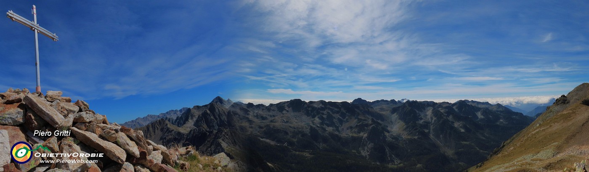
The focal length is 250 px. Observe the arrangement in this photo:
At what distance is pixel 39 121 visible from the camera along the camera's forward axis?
59.6 feet

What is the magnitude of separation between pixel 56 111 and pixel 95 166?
686 cm

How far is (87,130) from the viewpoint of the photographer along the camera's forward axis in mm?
19359

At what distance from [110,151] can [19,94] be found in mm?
9798

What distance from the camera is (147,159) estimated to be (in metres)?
19.9

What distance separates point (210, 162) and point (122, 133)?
32.0 ft

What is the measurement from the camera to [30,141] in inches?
664

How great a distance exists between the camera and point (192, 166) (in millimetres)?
25094

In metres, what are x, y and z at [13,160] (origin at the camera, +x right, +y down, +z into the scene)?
(-16.80, 4.45, 14.75)

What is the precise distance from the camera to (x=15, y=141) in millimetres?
16125

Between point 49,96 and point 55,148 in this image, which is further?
point 49,96

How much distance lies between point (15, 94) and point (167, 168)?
43.3 feet

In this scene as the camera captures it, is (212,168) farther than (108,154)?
Yes

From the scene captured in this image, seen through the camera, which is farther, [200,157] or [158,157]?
[200,157]

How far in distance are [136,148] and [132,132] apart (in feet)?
8.72

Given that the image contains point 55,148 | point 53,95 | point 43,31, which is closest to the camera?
point 55,148

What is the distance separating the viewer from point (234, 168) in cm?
2952

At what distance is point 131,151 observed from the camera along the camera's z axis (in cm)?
1892

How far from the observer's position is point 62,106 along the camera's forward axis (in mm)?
20938

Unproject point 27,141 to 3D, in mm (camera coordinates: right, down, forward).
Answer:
(-18275, 3802, 16906)

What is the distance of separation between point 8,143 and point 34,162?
7.81 ft

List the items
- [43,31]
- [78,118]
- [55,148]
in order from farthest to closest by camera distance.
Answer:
[43,31]
[78,118]
[55,148]

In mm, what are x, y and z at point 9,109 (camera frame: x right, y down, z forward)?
(-20644, 1673, 17859)
